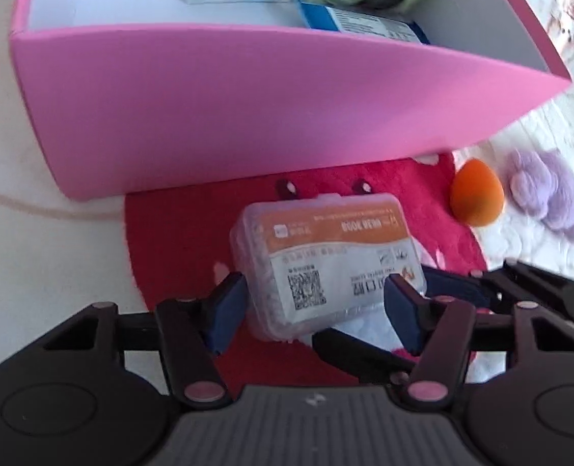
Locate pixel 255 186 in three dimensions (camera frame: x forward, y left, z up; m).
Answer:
(0.195, 0.016, 0.024)

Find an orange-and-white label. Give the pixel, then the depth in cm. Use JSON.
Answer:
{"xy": [328, 258], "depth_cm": 15.4}

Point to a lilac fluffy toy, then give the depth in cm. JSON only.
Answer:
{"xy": [547, 190], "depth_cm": 26.7}

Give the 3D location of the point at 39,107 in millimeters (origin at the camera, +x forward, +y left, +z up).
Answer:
(85, 69, 32)

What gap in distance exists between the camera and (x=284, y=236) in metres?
0.15

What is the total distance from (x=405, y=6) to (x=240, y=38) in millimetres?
241

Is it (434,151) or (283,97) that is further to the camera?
(434,151)

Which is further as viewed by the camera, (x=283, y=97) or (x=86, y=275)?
(x=86, y=275)

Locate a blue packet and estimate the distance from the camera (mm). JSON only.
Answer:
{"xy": [361, 22], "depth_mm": 235}

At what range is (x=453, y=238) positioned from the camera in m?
0.24

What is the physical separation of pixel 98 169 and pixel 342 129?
0.343 ft

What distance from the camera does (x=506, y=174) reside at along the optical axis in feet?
0.96

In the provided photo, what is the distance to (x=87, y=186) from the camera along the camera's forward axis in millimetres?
145

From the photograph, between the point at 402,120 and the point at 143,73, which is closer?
the point at 143,73

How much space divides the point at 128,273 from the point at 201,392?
0.359 feet

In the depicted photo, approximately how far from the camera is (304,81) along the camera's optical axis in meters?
0.11

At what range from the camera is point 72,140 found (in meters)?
0.11

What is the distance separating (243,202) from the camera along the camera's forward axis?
0.19 m

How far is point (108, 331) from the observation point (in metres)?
0.08

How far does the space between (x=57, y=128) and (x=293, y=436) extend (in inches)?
4.10
